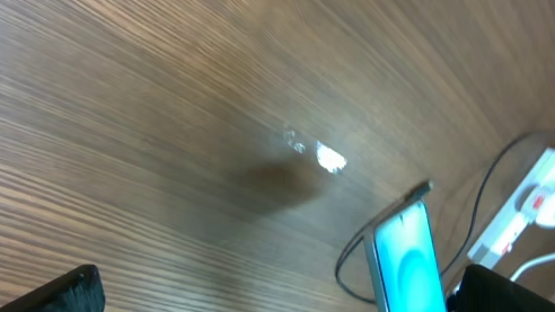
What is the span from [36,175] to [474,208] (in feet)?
1.57

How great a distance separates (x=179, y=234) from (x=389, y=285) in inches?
7.60

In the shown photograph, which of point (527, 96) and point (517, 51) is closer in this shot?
point (517, 51)

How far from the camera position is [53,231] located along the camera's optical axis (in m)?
0.28

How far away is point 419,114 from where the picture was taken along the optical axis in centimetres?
39.1

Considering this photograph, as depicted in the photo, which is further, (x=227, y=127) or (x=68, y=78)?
(x=227, y=127)

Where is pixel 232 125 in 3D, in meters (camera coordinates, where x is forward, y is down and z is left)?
(0.308, -0.026, 0.037)

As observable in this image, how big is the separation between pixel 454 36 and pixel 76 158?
14.27 inches

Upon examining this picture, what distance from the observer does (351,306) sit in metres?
0.49

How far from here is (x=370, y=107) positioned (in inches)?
14.17

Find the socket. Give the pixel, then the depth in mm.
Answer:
(533, 194), 509 mm

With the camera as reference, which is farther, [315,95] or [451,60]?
[451,60]

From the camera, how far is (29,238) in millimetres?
278

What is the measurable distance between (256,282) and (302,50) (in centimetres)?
24.7

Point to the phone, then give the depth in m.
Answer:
(410, 274), 0.228 m

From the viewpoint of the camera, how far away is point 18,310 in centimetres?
6.7

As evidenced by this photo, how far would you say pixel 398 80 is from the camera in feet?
1.18

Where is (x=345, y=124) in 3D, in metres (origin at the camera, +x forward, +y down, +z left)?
(0.356, -0.031, -0.067)

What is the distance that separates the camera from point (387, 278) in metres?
0.21
